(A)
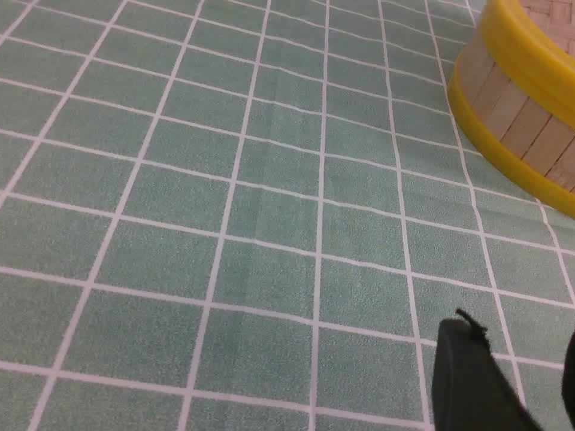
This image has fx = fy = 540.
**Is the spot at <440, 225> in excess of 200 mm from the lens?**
Yes.

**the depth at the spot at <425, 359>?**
238 mm.

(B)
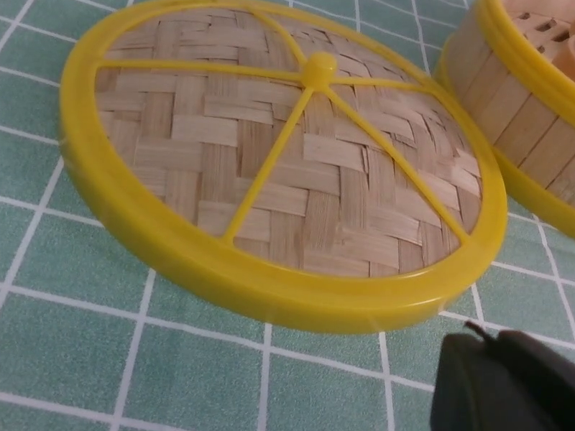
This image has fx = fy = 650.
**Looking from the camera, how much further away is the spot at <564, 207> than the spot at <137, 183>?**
103 mm.

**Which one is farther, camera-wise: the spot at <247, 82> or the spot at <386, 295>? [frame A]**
The spot at <247, 82>.

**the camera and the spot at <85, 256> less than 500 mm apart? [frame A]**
Yes.

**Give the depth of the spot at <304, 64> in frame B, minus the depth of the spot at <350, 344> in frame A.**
77 mm.

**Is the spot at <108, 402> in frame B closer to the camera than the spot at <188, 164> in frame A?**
Yes.

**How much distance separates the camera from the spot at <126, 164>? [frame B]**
253 mm.

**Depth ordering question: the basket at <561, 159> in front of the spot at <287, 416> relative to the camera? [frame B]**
No.

